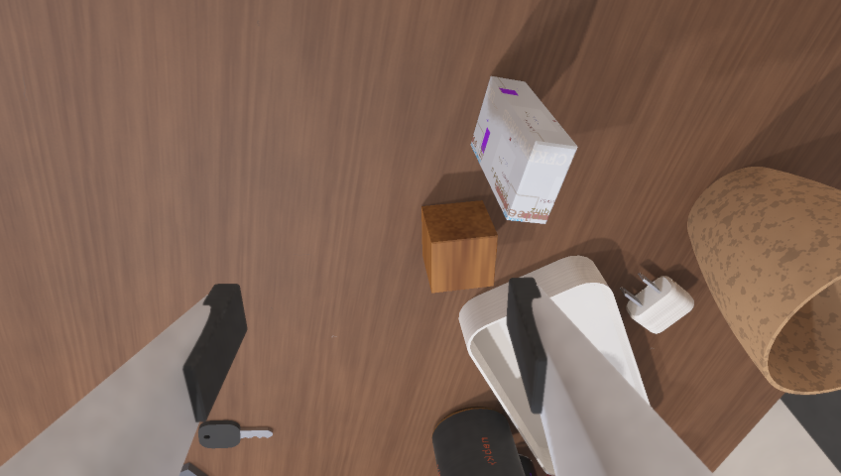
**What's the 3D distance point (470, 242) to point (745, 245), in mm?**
about 120 mm

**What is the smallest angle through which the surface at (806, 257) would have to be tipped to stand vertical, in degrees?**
about 4°

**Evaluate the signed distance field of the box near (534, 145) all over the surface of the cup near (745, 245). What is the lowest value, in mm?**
about 100 mm

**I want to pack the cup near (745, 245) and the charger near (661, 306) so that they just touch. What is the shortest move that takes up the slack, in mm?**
about 18 mm

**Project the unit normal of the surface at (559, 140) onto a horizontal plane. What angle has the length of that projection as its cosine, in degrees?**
about 2°

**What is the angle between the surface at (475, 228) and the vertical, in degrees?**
about 0°

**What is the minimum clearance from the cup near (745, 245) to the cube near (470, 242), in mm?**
about 103 mm

